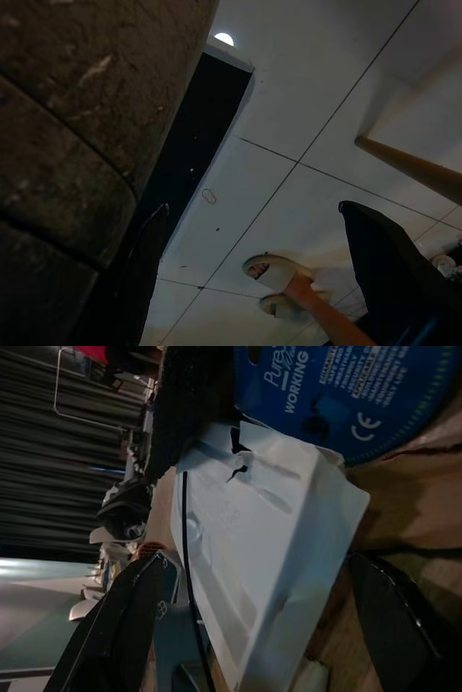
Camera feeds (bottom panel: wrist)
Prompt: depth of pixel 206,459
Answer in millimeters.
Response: 201

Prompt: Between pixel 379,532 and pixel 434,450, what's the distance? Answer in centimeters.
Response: 3.1

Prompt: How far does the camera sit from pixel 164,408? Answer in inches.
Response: 6.0

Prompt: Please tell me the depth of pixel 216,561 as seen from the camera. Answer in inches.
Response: 6.9

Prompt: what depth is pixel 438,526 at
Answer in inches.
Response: 3.7

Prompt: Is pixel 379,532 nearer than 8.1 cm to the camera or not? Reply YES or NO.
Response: NO

